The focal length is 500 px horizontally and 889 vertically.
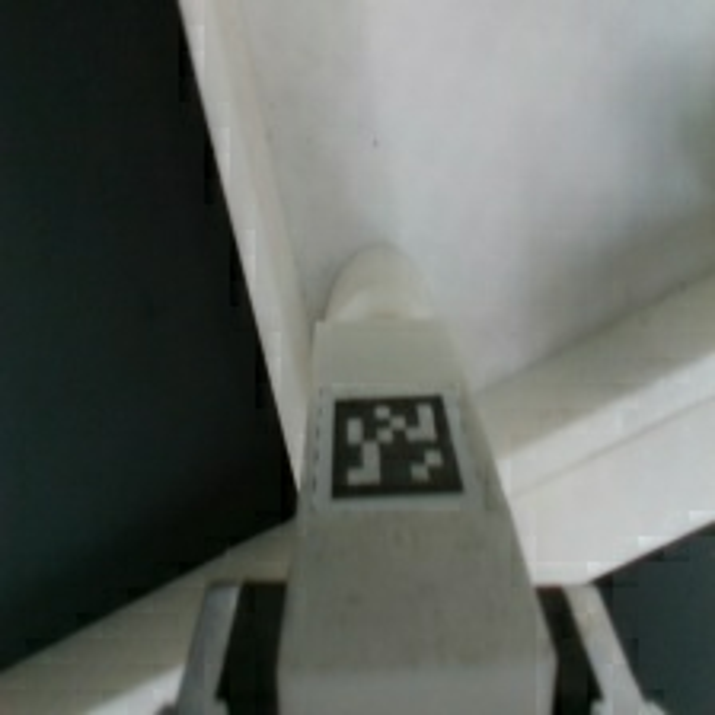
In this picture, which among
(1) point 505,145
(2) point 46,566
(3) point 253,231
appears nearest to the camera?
(3) point 253,231

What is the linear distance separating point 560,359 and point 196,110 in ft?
0.372

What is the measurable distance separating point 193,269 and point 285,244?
0.101ft

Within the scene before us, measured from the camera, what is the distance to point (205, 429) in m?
0.163

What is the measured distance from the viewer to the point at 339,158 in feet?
0.471

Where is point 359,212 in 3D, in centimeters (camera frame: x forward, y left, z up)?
(14.7, 0.1, 2.3)

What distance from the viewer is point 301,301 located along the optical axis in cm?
15.1

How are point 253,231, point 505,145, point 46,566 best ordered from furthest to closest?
point 46,566 > point 505,145 > point 253,231

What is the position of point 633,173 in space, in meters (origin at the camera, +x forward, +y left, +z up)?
(0.143, -0.077, 0.028)

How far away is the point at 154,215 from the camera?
149mm

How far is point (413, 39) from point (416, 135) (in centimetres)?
1.4

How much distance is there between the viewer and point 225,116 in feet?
0.382

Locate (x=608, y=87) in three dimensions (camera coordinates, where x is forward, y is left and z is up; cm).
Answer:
(13.9, -6.7, 4.1)

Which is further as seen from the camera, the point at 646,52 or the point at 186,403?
the point at 186,403

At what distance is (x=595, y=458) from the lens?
0.431 ft

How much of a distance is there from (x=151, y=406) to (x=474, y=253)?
4.11 inches

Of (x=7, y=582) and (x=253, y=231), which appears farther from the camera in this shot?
(x=7, y=582)

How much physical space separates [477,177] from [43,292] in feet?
0.433

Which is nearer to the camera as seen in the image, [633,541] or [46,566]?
[633,541]

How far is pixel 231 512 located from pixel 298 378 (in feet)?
0.176

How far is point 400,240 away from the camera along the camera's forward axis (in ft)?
0.486

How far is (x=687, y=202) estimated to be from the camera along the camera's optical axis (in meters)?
0.144

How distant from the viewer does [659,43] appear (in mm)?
136
